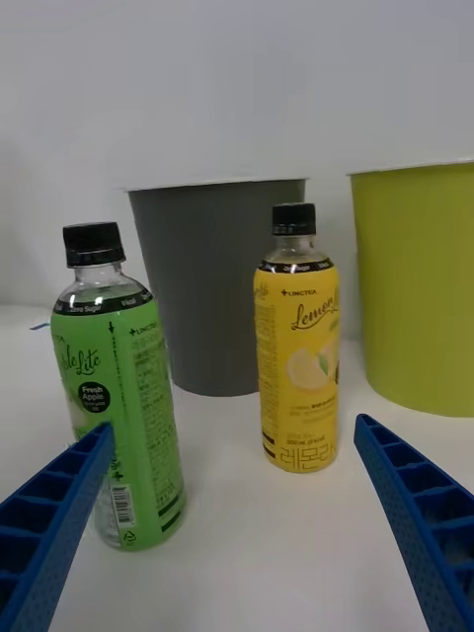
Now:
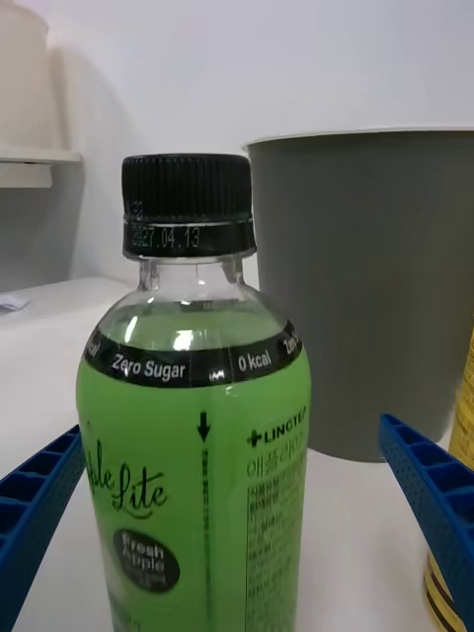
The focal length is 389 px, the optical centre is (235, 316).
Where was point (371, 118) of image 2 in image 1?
[221, 157]
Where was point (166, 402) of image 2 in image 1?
[94, 320]
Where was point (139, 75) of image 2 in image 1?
[29, 121]
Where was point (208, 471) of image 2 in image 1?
[116, 346]
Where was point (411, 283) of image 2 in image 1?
[240, 271]
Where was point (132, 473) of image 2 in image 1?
[84, 353]
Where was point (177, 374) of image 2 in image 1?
[98, 309]
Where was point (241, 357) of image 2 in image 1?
[122, 301]
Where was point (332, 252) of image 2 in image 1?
[190, 257]
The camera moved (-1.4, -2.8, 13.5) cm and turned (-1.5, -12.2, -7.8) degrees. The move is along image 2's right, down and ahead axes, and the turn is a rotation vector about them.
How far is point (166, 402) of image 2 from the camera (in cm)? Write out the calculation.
Same point in image 1: (94, 320)
Lens distortion: small
Without the rotation = (94, 320) rotated by (1.5, 12.2, 7.8) degrees = (183, 297)
Parallax in y = 297 - 402 = -105 px
Pixels from centre = 297 - 316 = -19 px
Depth = (focal length * move down - pixels from centre * move ahead) / parallax = (389 * (-2.8) - (-19) * 13.5) / (-105) = (-1089.2 - (-256.5)) / (-105) = -832.7 / (-105) = 7.9 cm
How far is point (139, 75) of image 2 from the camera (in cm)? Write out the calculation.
Same point in image 1: (29, 121)
Lens distortion: small
Without the rotation = (29, 121) rotated by (1.5, 12.2, 7.8) degrees = (150, 104)
Parallax in y = 104 - 75 = 29 px
Pixels from centre = 104 - 316 = -212 px
Depth = (focal length * move down - pixels from centre * move ahead) / parallax = (389 * (-2.8) - (-212) * 13.5) / 29 = (-1089.2 - (-2862)) / 29 = 1772.8 / 29 = 61.1 cm
